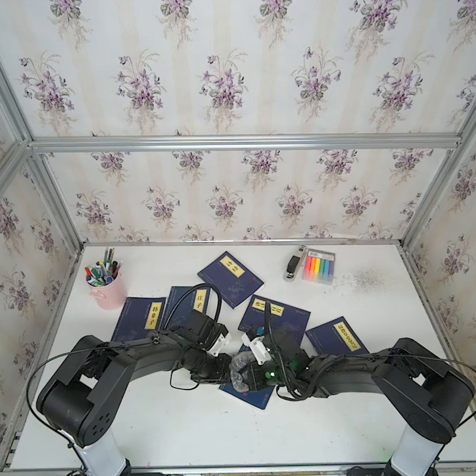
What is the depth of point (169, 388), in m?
0.79
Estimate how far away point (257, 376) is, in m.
0.81
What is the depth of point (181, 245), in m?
1.26
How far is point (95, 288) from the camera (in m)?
0.97
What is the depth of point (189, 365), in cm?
71.3
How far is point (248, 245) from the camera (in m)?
1.27
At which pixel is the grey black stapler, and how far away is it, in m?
(293, 268), 1.113 m
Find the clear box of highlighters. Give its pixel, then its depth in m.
(319, 266), 1.158 m
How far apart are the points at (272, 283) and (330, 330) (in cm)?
23.7
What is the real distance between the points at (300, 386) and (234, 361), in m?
0.23
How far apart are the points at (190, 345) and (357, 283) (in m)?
0.66
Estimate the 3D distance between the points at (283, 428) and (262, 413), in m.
0.06
